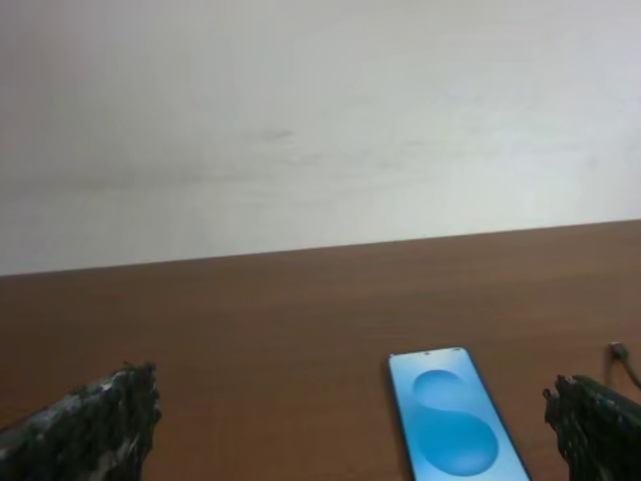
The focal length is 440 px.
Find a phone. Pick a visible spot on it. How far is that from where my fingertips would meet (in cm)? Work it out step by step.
Where the fingertips would meet: pixel (358, 394), depth: about 9.5 cm
Phone: pixel (461, 448), depth: about 30.6 cm
Ahead = object depth - fingertip depth = 30.6 - 9.5 = 21.1 cm
Right of the fingertips: about 7.1 cm
Down from the fingertips: about 11.3 cm
Straight-line distance = sqrt(ahead^2 + right^2 + down^2) = sqrt(21.1^2 + 7.1^2 + 11.3^2) = 25.0 cm
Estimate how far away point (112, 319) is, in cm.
49.9
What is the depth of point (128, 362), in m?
0.426
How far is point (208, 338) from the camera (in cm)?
45.4
